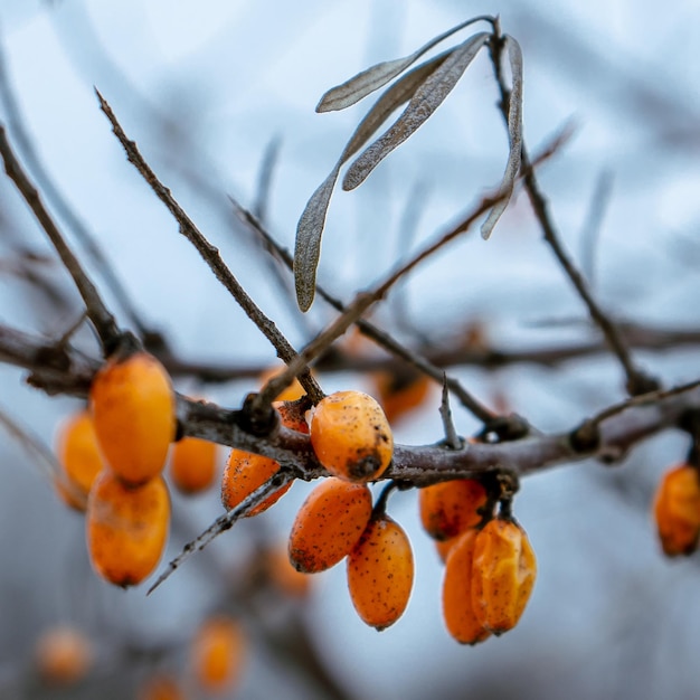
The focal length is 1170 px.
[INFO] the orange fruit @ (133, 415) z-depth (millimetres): 85
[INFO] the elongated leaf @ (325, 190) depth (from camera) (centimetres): 10
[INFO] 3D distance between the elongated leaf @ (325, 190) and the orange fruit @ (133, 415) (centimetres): 3
